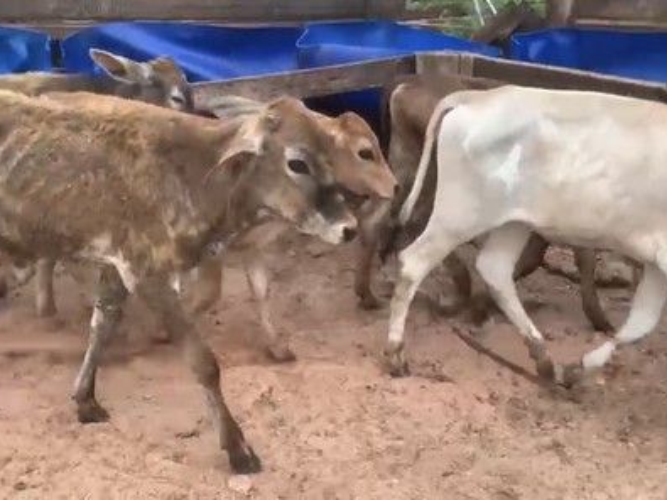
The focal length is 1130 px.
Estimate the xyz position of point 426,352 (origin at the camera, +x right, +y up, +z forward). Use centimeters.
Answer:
(37, -41, 451)

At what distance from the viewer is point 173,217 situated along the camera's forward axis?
11.2 ft

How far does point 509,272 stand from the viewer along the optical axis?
4229mm

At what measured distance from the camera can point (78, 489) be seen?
3.36 m

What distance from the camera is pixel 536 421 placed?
3903mm

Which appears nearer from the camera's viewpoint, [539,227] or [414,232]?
[539,227]

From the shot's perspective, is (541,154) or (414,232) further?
(414,232)

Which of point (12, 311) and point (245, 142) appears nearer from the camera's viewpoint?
point (245, 142)

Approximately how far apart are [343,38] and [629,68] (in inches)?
86.9

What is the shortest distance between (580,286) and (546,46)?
3.60 feet

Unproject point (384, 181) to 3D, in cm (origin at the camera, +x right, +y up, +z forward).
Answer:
(16, 21, 351)

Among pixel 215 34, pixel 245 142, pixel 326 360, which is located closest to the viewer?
pixel 245 142

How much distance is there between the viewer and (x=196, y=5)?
646 centimetres

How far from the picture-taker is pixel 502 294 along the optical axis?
423 centimetres

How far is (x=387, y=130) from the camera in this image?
195 inches

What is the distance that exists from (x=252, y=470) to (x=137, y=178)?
96cm

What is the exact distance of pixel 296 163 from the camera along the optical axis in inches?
133

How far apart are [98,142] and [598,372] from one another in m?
1.95

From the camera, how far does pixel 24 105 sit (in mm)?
3528

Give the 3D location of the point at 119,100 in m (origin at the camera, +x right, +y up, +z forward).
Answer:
(-0.69, 0.48, 3.61)

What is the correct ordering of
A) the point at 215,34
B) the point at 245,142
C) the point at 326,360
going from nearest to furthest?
1. the point at 245,142
2. the point at 326,360
3. the point at 215,34

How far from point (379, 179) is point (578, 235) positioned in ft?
2.56

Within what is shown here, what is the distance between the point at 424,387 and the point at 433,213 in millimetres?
639
